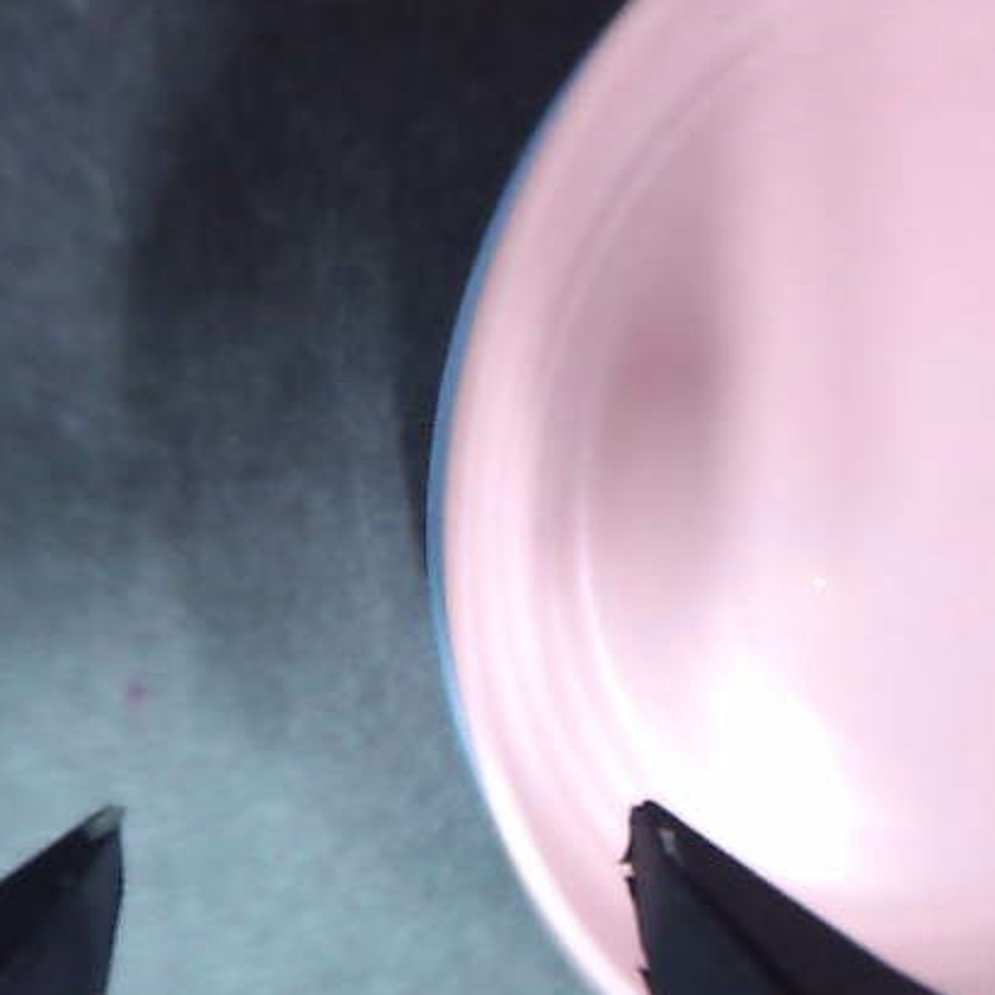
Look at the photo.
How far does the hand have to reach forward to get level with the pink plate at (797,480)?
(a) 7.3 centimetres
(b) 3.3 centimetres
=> a
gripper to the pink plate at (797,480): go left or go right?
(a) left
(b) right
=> b
